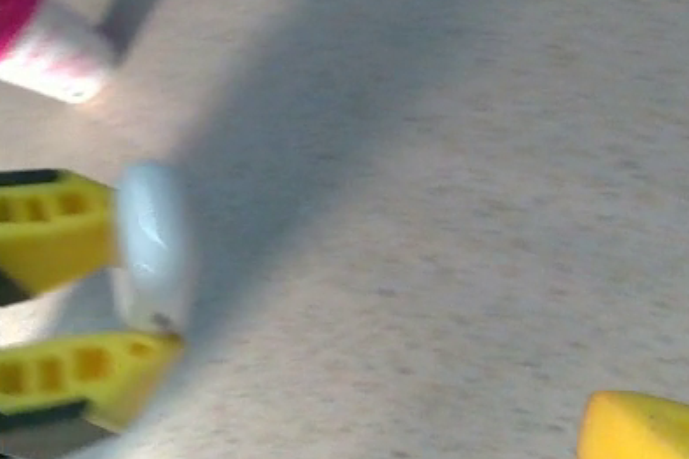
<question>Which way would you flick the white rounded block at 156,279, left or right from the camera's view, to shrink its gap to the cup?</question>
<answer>left</answer>
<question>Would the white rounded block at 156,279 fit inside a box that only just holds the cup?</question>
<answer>yes</answer>
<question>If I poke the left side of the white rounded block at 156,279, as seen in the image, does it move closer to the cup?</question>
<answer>no</answer>
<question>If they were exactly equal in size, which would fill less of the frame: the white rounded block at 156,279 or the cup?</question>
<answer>the cup</answer>
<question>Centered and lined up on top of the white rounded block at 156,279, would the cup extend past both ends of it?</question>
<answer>yes</answer>
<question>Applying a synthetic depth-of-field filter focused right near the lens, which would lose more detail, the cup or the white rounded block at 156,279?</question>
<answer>the cup</answer>
